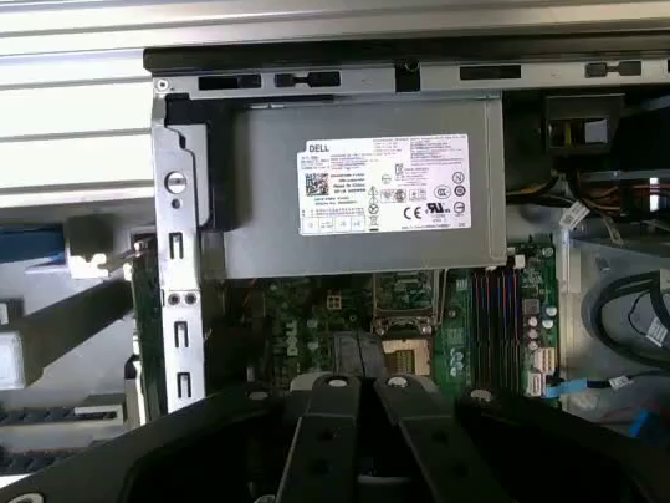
Along the viewing direction, how far away is the power supply at 359,189?
Answer: About 0.223 m
Would you mind estimating how wide the power supply at 359,189 is?
Answer: About 0.077 m
The power supply at 359,189, length end to end?
Answer: About 0.122 m
